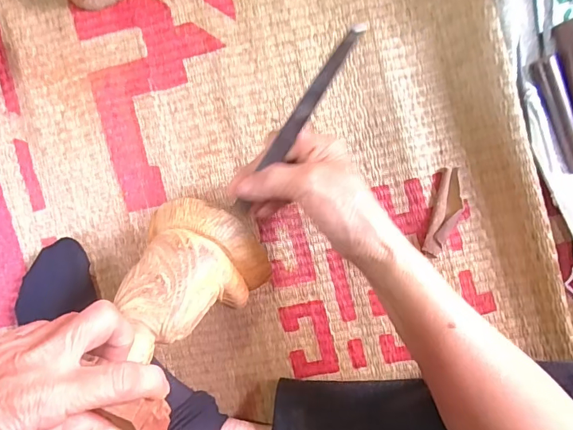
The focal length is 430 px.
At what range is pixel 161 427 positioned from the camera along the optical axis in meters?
0.263

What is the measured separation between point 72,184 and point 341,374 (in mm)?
323

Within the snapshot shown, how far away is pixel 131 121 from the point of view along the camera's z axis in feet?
1.342

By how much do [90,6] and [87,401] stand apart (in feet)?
1.165

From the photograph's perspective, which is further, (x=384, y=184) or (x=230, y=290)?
(x=384, y=184)

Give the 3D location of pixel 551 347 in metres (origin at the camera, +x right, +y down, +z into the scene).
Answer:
(0.238, 0.119, 0.392)

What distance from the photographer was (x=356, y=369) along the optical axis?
1.348 ft

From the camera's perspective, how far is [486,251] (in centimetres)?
39.8

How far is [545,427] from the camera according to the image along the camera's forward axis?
25.8cm

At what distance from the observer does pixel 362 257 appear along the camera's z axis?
0.985ft

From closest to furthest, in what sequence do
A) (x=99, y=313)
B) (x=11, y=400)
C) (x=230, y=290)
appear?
1. (x=11, y=400)
2. (x=99, y=313)
3. (x=230, y=290)

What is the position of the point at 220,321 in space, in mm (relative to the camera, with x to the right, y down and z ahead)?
(-65, 105, 417)

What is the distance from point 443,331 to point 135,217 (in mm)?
295

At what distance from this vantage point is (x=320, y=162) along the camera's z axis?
30.1 centimetres

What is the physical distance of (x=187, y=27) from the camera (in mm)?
400

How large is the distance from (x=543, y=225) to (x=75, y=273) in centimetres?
43.0

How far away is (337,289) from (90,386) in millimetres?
246

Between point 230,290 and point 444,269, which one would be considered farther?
point 444,269

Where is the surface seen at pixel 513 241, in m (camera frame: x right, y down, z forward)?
(0.201, 0.024, 0.386)

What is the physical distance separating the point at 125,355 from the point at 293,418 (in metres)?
0.185

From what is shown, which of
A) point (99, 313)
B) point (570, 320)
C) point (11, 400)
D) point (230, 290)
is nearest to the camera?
point (11, 400)

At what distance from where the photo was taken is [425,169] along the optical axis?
39.3cm
